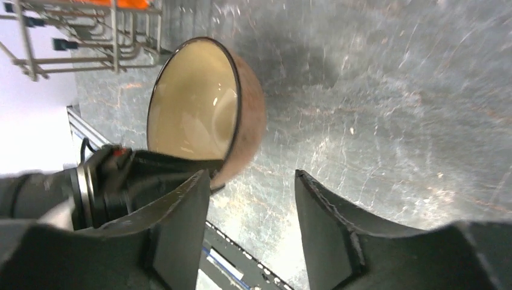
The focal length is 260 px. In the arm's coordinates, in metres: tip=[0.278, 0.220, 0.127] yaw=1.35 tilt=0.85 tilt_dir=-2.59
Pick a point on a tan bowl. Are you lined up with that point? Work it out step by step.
Tan bowl: at (207, 117)
Where the gripper would land if it went straight down: (334, 131)
Gap right in the image ≈ -0.119 m
Gap up in the image ≈ 0.005 m
Image right, in the arm's axes = (cos(yaw), sin(yaw)) = (cos(1.35), sin(1.35)) = (0.219, 0.976)
Image up, in the arm's axes = (-sin(yaw), cos(yaw)) = (-0.976, 0.219)
Move = gap right · image right + gap up · image up = -0.119 · (0.219, 0.976) + 0.005 · (-0.976, 0.219) = (-0.031, -0.115) m
Goal = tip + move = (0.278, 0.220) + (-0.031, -0.115) = (0.247, 0.105) m
Length of the move = √((-0.031)² + (-0.115)²) = 0.119 m
Lined up (within 0.02 m)? 0.119 ≥ 0.02, so no
